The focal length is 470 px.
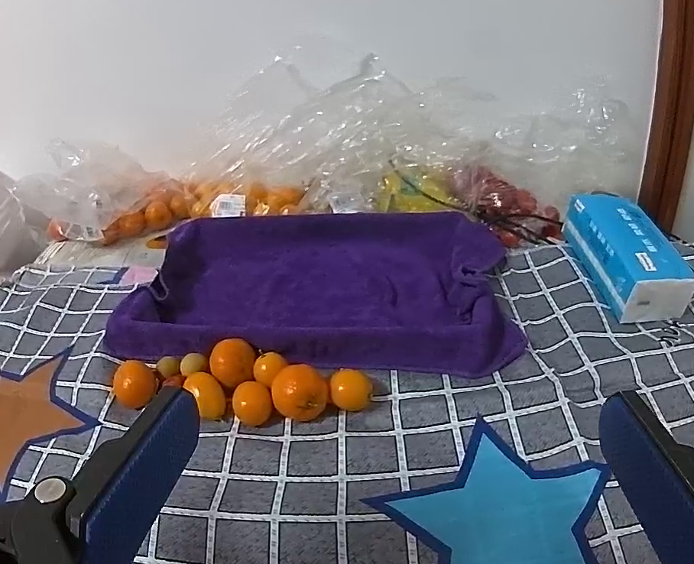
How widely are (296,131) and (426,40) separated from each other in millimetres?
216

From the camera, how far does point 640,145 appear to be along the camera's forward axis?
0.624 m

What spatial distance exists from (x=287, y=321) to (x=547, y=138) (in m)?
0.415

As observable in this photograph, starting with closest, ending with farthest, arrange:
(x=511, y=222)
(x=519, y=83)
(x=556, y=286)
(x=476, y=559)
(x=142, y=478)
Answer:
(x=142, y=478) → (x=476, y=559) → (x=556, y=286) → (x=511, y=222) → (x=519, y=83)

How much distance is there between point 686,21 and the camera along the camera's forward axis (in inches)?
18.34

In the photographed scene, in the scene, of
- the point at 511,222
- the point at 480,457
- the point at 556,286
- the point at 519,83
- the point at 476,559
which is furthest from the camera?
the point at 519,83

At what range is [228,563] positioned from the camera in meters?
0.253

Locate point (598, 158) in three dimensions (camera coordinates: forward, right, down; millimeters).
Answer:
(556, 336, -165)

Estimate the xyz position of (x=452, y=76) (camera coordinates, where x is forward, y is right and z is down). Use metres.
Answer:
(0.596, 0.142, -0.283)

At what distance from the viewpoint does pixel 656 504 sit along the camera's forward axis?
0.232ft

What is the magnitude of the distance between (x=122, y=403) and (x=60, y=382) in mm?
84

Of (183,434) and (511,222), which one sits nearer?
(183,434)

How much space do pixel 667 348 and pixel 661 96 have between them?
443 millimetres

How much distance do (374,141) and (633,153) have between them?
0.425 metres

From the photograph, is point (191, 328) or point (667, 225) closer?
point (191, 328)

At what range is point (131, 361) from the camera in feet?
1.224

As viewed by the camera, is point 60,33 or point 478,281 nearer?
point 478,281

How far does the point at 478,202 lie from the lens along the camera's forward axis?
1.803ft

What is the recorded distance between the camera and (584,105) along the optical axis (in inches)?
20.88

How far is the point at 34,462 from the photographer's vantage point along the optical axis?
30.9 centimetres

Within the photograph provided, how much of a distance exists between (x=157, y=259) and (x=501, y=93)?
0.515m

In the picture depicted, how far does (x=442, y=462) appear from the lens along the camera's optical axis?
0.311 meters

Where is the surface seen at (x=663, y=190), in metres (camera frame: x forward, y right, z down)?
(0.621, 0.501, -0.142)
